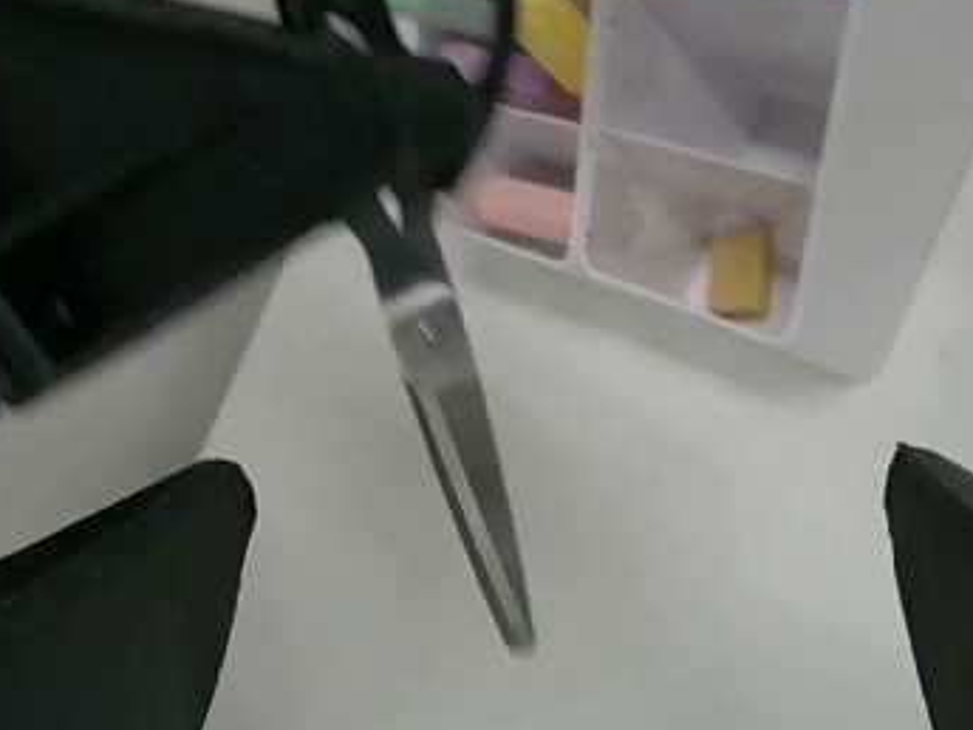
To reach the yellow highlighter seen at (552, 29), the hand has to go left.
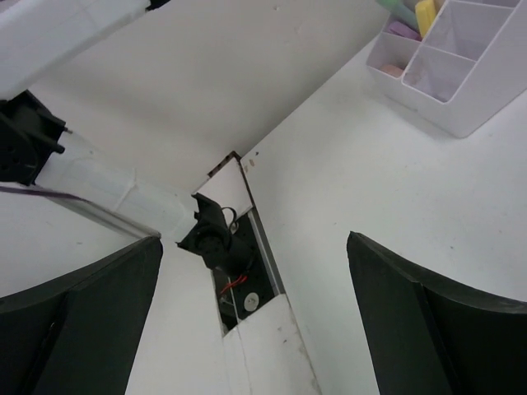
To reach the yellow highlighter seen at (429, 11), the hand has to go right.
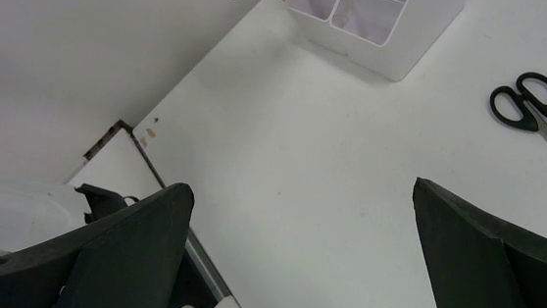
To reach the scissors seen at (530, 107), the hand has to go right.
